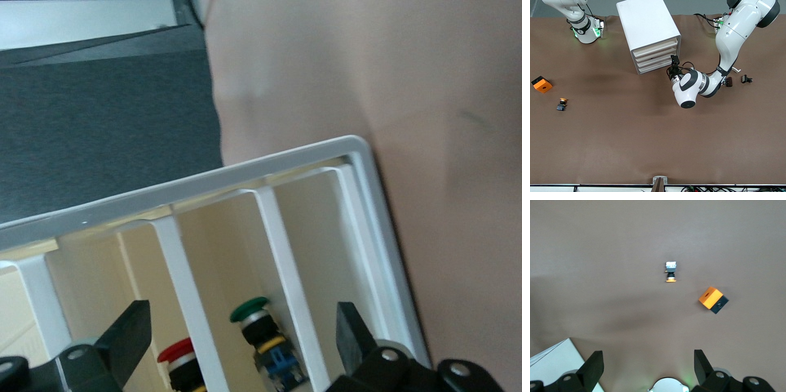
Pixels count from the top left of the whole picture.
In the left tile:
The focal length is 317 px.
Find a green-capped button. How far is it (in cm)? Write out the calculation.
Location: (264, 341)
Endpoints: (254, 353), (285, 336)
Size in the image = sqrt((285 - 254)^2 + (353 - 336)^2) = 35 px
Actual size: about 2.9 cm
Distance from the camera = focal length * actual size / size in the image = 317 * 2.9 / 35 = 26.3 cm
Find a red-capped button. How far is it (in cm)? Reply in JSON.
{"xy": [180, 364], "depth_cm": 24.6}
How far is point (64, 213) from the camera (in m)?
0.163
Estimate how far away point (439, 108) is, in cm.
17.8
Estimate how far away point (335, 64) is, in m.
0.250
